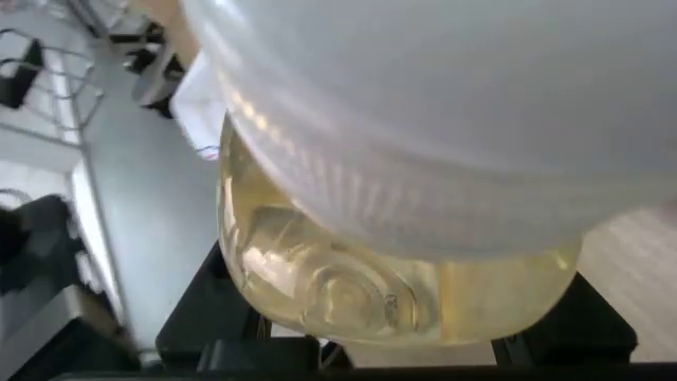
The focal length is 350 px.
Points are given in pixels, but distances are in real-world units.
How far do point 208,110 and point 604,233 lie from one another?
407 millimetres

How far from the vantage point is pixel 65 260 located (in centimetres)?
59.3

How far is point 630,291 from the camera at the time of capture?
0.232 meters

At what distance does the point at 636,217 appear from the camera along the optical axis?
0.786 ft

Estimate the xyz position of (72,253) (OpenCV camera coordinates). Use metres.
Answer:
(-0.472, 0.116, 0.609)

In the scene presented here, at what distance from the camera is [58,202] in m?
0.675

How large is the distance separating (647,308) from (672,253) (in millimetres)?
40

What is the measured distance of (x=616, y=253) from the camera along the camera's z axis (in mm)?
241

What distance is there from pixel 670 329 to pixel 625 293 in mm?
28

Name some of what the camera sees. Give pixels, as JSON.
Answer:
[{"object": "bottle", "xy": [402, 212]}]

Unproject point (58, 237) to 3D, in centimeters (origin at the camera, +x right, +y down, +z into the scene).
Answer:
(-50.9, 9.0, 62.4)

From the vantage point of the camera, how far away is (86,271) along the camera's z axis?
0.595 metres

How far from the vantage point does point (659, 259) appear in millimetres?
229

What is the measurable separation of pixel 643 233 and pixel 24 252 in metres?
0.847

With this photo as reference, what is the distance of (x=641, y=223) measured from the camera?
0.779 ft
